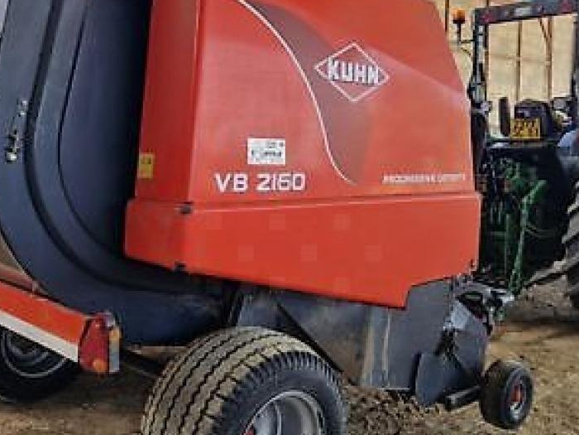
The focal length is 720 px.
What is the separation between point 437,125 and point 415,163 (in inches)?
7.7

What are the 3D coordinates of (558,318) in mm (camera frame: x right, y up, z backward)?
(1919, -725, -5262)

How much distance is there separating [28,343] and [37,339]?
3.84 ft

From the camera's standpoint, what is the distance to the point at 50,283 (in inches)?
84.2

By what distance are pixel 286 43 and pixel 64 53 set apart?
654 millimetres

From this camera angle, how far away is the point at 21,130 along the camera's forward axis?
199cm

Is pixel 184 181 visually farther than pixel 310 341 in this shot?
No

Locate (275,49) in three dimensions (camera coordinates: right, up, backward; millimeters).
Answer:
(-43, 500, -2153)

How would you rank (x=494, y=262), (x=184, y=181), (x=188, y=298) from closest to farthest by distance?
(x=184, y=181) < (x=188, y=298) < (x=494, y=262)

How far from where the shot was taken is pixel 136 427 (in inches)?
121

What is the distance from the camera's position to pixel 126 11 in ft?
7.05

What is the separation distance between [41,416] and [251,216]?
171 centimetres

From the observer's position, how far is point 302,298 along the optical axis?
2450 mm

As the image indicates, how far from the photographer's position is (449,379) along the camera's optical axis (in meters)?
2.96

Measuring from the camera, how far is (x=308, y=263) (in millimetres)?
2283

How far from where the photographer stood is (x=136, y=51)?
2175mm

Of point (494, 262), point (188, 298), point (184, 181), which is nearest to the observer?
point (184, 181)

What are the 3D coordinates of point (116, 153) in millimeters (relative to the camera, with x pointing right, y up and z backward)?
(-530, 194, -2166)

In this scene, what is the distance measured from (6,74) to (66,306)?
0.72 m

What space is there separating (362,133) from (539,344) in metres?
2.74

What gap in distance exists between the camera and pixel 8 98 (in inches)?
77.7

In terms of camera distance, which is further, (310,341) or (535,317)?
(535,317)

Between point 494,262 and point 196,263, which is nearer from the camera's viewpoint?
point 196,263
